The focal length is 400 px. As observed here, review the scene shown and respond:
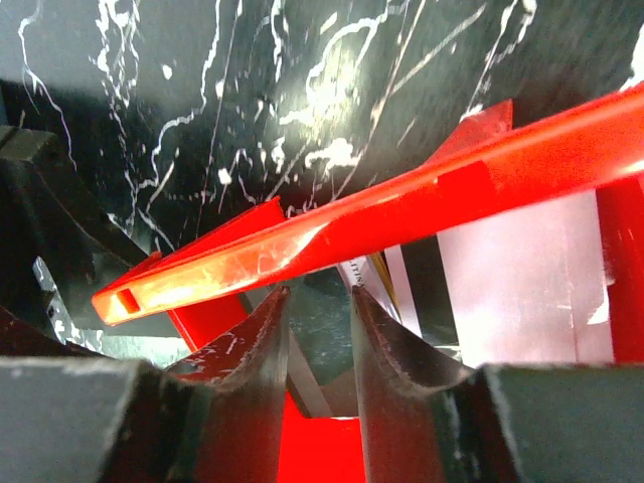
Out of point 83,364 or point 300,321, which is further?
point 300,321

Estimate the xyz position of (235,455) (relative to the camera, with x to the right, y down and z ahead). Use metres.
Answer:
(-0.015, 0.034, 0.064)

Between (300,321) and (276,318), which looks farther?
(300,321)

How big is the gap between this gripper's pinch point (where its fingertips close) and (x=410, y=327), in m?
0.041

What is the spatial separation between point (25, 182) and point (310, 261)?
11.6 cm

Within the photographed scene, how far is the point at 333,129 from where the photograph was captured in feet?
0.475

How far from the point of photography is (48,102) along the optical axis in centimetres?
19.9

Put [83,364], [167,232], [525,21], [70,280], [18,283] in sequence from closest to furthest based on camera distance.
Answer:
[83,364] → [525,21] → [18,283] → [70,280] → [167,232]

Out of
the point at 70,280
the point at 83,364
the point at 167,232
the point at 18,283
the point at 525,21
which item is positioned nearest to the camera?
the point at 83,364

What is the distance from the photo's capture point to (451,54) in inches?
4.73

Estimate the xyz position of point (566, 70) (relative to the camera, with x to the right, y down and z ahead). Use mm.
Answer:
(68, -50, 110)

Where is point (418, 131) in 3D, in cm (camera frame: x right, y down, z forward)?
(3.1, -3.9, 13.3)

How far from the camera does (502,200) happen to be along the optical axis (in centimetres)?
6.8

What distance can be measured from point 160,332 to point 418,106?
0.525 ft

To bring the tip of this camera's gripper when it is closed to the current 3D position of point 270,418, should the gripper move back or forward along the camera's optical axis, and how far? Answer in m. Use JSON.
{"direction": "back", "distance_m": 0.054}

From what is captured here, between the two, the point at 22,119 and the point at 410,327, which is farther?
the point at 22,119

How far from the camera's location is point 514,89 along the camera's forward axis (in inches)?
4.61

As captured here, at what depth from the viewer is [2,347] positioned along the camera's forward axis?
4.27 inches

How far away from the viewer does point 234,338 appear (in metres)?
0.095

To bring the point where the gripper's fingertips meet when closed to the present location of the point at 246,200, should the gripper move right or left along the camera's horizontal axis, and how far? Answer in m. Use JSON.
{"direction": "left", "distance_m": 0.033}

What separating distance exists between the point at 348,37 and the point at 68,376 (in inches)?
5.08

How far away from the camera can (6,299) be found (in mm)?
142

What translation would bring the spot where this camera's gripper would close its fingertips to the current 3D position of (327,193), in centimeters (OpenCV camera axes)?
(0.2, -4.0, 0.7)

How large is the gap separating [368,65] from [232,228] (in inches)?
2.87

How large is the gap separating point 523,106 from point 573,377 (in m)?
0.107

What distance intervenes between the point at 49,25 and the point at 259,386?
19.9 cm

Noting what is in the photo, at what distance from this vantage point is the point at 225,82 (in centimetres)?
15.5
